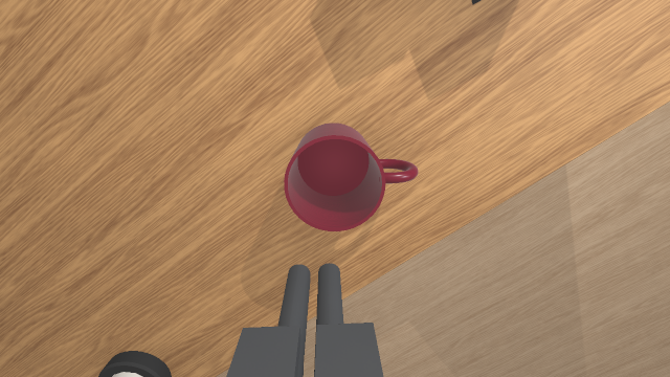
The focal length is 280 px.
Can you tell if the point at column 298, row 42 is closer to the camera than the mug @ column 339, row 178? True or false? True
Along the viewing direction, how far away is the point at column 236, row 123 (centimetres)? 29.5 centimetres
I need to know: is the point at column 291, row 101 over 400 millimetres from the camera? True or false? False
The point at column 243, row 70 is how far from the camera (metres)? 0.278 metres
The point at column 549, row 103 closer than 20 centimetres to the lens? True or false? False
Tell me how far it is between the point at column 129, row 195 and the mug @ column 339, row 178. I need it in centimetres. 23.8 centimetres
